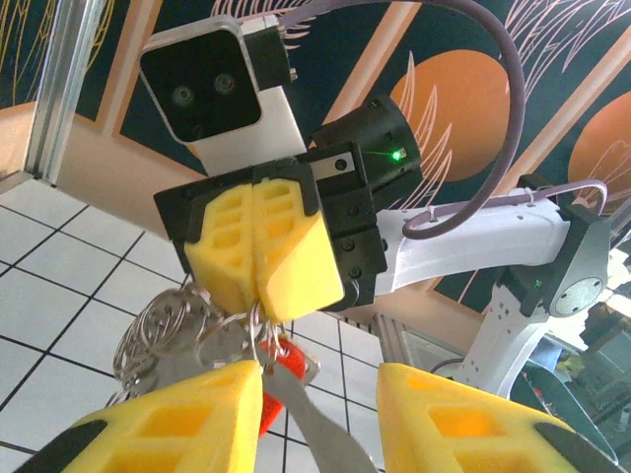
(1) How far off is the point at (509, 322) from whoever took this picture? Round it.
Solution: 17 inches
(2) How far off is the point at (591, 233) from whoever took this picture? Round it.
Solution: 13 inches
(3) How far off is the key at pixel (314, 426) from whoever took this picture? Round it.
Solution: 4 inches
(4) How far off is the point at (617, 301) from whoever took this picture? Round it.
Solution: 26 inches
